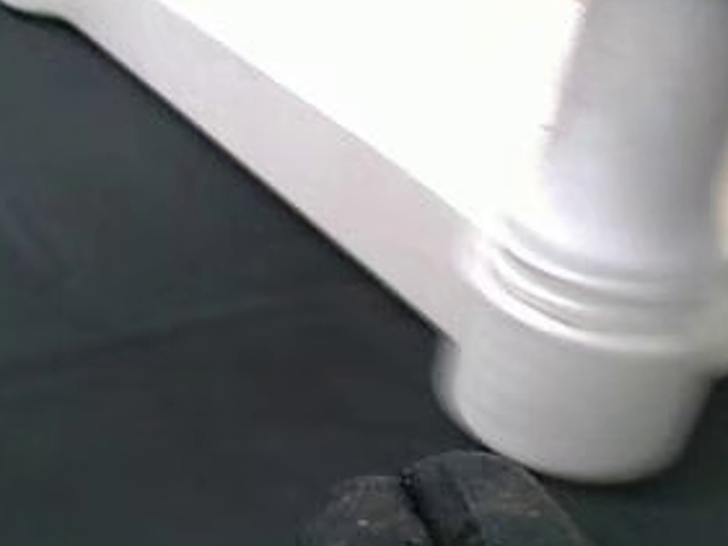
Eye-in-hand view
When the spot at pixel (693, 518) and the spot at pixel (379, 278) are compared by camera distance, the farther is the spot at pixel (379, 278).
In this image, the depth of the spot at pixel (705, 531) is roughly 236 millimetres.
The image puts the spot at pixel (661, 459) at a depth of 247 millimetres.
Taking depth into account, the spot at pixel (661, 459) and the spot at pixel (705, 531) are 19 millimetres apart.
